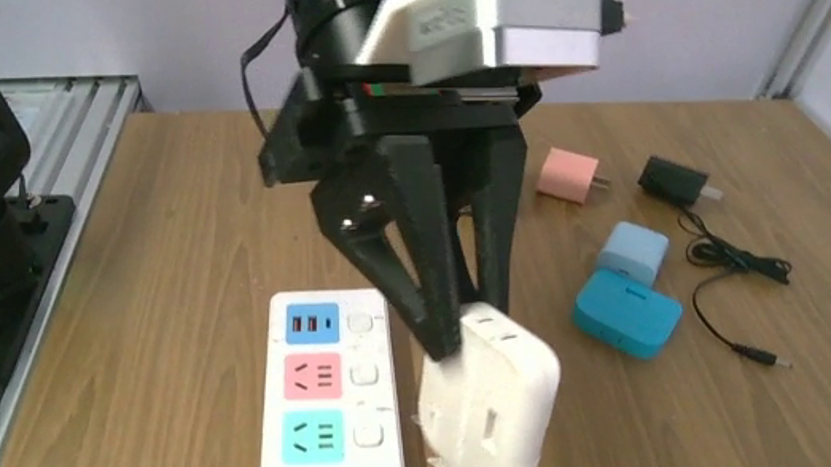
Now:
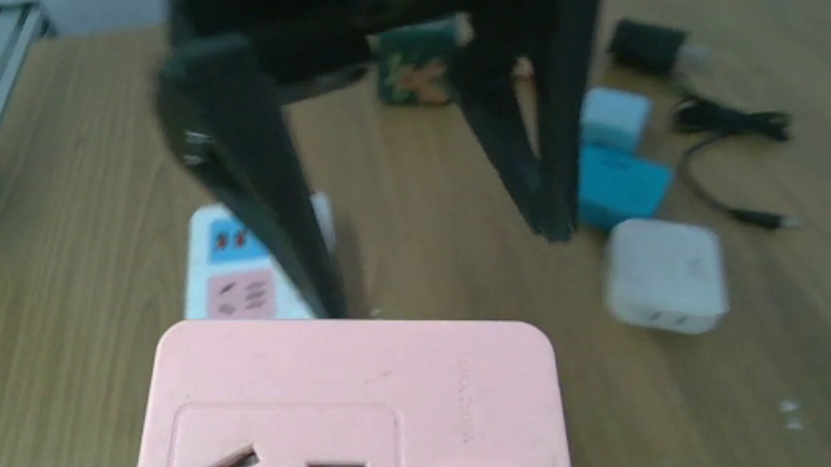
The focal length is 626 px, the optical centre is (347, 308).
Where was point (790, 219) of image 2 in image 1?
[783, 358]
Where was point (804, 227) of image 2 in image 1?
[795, 366]
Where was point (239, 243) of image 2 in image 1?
[312, 327]
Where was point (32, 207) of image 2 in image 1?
[127, 273]
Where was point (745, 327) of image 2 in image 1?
[735, 452]
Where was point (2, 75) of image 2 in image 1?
[102, 144]
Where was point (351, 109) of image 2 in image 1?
hidden
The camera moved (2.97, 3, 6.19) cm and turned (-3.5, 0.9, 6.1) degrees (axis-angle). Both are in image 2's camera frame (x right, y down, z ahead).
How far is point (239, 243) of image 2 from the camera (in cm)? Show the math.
Same point in image 1: (312, 327)
Lens distortion: small
Corrected for the turn = (312, 327) rotated by (3.5, -0.9, -6.1) degrees = (302, 293)
Shift in x = 302 - 239 = 63 px
Pixels from centre = 302 - 347 = -45 px
Depth = (focal length · move right - pixels from centre · move ahead) / shift = (626 · 2.97 - (-45) · 6.19) / 63 = (1859.22 - (-278.55)) / 63 = 2137.77 / 63 = 33.9 cm
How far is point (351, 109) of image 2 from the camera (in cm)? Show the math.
Same point in image 1: hidden, so can't triangulate
Depth by eye ≈ 46.3 cm
